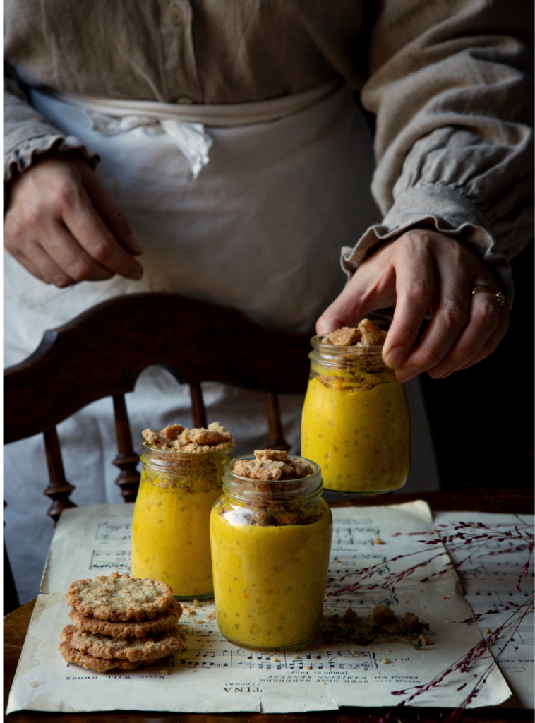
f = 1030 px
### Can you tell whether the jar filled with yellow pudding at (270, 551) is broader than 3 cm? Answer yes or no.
Yes.

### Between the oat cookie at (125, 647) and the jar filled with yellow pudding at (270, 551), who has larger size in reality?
The jar filled with yellow pudding.

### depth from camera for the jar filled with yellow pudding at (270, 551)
57.5 cm.

